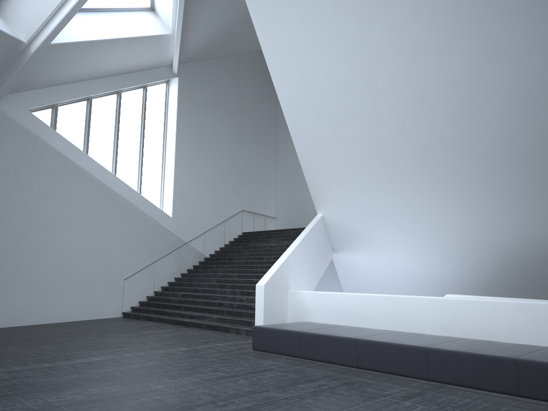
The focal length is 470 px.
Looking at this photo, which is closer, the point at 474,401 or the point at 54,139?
the point at 474,401

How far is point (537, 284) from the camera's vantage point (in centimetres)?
1281

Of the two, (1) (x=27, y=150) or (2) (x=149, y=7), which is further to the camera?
(2) (x=149, y=7)

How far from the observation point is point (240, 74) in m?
24.0

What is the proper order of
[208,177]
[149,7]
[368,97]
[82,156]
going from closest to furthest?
[368,97] < [82,156] < [149,7] < [208,177]

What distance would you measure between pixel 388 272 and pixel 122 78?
11.9 m

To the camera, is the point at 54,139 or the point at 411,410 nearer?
the point at 411,410

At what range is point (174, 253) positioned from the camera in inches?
742

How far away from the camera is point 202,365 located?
790 centimetres

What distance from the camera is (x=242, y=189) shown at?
23543 mm

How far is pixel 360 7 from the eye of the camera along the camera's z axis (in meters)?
9.90

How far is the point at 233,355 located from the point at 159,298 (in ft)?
27.9

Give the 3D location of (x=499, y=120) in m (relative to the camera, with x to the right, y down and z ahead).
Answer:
(4.66, -1.77, 9.81)

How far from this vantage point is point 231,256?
19870 mm

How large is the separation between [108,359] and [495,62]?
891cm

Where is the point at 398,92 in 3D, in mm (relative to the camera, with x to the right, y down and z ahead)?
(2867, -2608, 10935)

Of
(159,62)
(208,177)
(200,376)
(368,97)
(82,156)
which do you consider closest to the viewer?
(200,376)

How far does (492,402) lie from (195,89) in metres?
17.7

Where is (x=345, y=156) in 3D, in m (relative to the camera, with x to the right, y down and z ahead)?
(2.10, -1.44, 13.93)

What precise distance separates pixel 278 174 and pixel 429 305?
17.0 metres

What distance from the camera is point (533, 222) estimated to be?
37.0ft

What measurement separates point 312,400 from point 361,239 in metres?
11.4

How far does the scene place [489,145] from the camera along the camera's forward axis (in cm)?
1043
